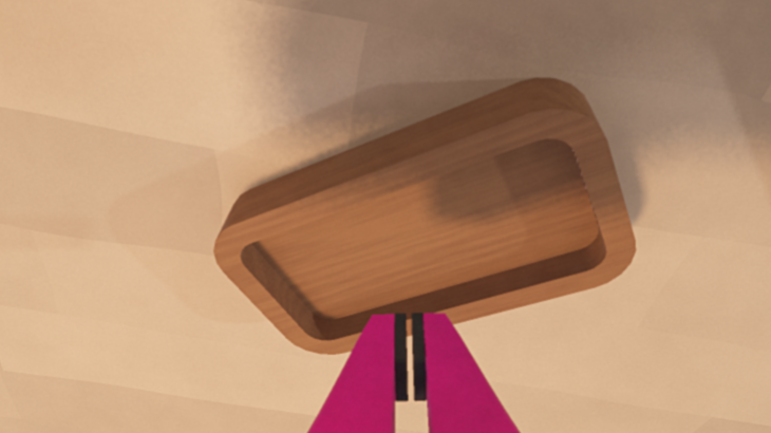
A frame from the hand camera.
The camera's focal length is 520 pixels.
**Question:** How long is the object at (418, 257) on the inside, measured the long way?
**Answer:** 8.6 centimetres

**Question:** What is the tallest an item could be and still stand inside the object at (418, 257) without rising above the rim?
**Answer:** 0.8 centimetres

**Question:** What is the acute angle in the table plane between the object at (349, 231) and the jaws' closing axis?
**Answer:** 24 deg

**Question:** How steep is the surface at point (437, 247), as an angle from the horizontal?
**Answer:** 0 deg

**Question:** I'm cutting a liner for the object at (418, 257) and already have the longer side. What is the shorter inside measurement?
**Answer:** 4.2 centimetres

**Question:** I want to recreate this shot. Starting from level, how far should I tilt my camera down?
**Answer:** 50 deg

